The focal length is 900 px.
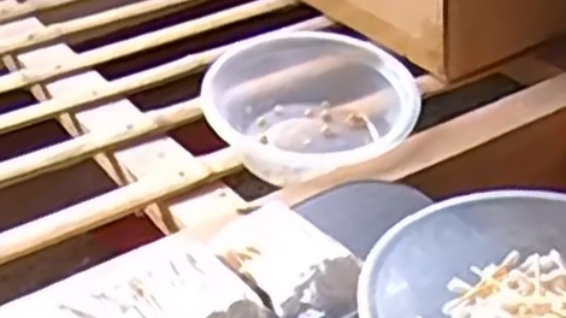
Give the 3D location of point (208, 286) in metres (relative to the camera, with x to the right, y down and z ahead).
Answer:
(-0.041, 0.070, 0.499)

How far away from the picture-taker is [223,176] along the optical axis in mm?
722

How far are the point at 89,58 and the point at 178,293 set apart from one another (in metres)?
0.470

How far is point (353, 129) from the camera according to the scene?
2.489ft

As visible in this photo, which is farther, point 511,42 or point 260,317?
point 511,42

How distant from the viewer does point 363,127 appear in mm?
761

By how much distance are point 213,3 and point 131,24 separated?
102mm

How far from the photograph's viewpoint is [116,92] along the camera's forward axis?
850 millimetres

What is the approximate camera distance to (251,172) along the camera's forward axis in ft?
2.351

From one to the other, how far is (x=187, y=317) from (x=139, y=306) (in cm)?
3.6

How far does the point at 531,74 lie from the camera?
890 mm

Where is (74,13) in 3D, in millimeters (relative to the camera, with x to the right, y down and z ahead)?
(-232, -161, 1016)

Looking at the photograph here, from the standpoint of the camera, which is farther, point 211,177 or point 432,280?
point 211,177

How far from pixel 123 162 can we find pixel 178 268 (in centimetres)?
27.5

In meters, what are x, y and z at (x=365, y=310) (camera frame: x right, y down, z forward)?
(0.040, 0.074, 0.440)

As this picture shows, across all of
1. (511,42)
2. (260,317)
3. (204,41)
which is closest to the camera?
(260,317)

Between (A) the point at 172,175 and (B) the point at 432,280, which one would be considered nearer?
(B) the point at 432,280

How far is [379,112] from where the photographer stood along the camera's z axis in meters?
0.751

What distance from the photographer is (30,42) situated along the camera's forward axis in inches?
36.95

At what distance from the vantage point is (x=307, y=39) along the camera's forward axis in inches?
30.00

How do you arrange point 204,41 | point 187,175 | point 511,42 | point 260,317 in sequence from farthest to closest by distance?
point 204,41
point 511,42
point 187,175
point 260,317

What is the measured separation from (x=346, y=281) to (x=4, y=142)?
0.442 metres

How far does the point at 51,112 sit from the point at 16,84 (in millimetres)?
59
